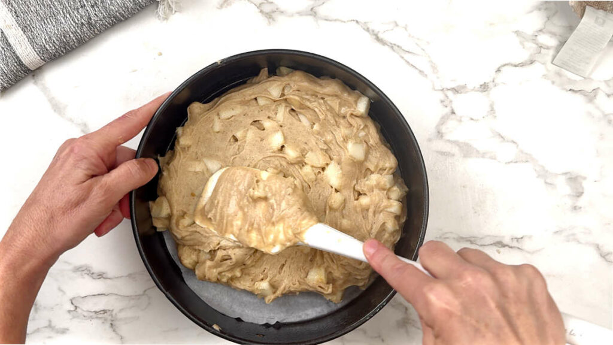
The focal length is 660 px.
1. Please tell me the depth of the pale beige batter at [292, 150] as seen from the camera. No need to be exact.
That's 52 cm.
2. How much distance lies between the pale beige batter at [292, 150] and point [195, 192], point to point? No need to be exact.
I get 8 cm.
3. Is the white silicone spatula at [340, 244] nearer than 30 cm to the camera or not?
No
